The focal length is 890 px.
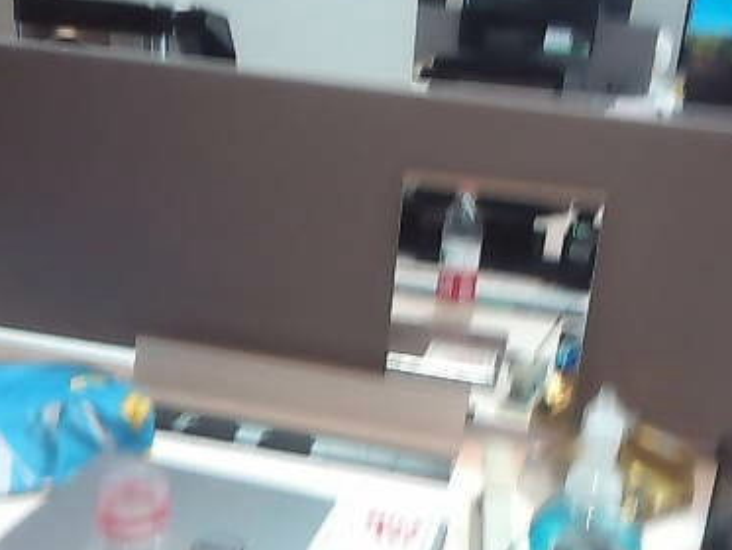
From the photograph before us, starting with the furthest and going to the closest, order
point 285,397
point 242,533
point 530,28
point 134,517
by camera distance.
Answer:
point 530,28 > point 285,397 > point 242,533 > point 134,517

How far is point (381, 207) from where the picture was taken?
0.919 meters

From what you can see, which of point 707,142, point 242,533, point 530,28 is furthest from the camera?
point 530,28

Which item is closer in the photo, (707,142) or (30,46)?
(707,142)

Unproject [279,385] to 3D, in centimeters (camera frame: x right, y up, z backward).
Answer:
(-9.2, -11.9, -95.5)

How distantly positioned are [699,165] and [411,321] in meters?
0.547

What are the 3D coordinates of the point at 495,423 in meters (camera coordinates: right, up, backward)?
(0.143, -0.163, -0.970)

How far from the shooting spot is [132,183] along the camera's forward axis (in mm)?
975

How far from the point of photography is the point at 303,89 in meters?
0.896

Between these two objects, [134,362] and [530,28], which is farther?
[530,28]

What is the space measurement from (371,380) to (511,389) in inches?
8.03

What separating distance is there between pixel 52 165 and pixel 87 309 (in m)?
0.166

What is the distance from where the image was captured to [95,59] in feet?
3.072

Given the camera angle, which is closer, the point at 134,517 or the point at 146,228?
the point at 134,517

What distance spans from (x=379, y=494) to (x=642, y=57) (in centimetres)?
421.1

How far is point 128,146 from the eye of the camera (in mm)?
960

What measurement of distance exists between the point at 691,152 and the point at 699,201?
1.93 inches

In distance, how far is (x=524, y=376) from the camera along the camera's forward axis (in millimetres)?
1054

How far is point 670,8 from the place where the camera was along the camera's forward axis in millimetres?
4728

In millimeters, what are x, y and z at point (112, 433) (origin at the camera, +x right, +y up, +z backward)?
(-239, -150, -855)

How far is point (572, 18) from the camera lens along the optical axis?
12.934ft

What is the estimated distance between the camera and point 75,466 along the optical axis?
0.813 m

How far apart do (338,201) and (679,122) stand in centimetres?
34.4
